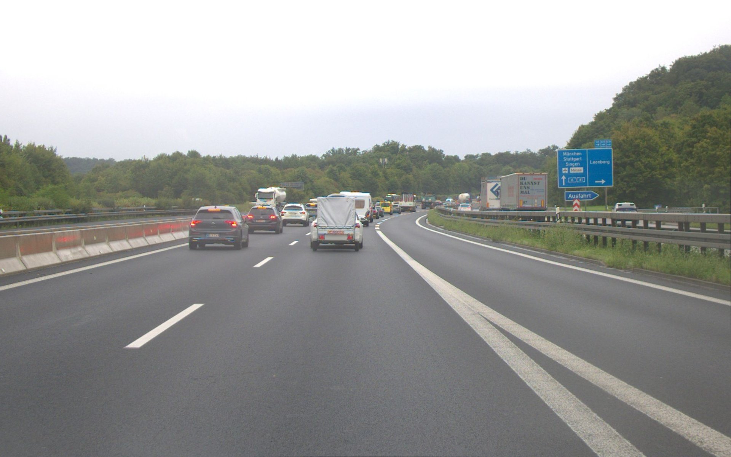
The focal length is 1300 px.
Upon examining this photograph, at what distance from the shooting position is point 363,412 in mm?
9634

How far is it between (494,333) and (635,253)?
20.0 metres

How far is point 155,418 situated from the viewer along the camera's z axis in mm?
9351

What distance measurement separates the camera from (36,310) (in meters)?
18.4

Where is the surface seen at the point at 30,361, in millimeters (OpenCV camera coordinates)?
(-3158, 1300, 12396)

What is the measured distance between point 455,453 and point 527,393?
2672 mm

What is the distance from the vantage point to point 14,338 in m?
14.7

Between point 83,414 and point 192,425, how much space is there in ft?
3.30

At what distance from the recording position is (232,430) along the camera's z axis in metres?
8.83

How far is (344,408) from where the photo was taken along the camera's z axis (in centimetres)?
975

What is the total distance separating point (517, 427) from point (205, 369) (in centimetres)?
385

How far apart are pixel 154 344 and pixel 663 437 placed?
695 cm

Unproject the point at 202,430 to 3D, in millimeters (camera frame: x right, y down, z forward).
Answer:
(-1084, 1389, 8820)

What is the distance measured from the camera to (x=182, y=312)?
59.1 ft

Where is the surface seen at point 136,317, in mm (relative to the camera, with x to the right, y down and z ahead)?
(-3001, 1232, 17321)

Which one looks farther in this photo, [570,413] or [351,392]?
[351,392]

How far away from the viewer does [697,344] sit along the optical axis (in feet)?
47.2

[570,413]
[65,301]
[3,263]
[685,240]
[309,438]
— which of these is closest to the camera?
[309,438]

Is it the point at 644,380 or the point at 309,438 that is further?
the point at 644,380

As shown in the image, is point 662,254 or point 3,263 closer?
point 3,263

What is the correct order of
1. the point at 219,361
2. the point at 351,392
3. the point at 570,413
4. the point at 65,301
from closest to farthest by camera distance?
1. the point at 570,413
2. the point at 351,392
3. the point at 219,361
4. the point at 65,301

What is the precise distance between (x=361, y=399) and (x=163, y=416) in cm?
173

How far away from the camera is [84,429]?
881 centimetres
